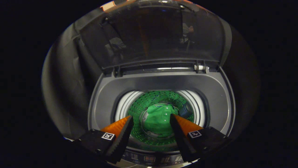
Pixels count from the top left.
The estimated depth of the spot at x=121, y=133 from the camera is 8 cm.
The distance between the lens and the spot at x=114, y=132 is 8 cm.
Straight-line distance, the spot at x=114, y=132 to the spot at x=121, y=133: 1 cm.
